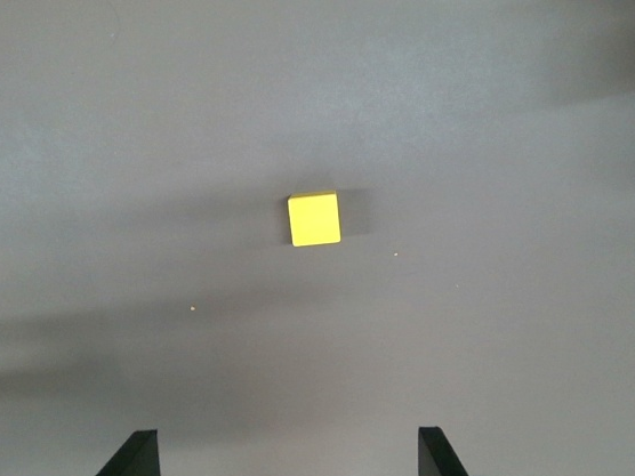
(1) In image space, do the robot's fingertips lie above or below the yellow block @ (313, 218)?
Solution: The robot's fingertips appear below the yellow block @ (313, 218) in the image.
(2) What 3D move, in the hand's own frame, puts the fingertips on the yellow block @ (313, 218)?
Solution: To get to the yellow block @ (313, 218): 0.009 m to the right, 0.084 m up and 0.294 m forward.
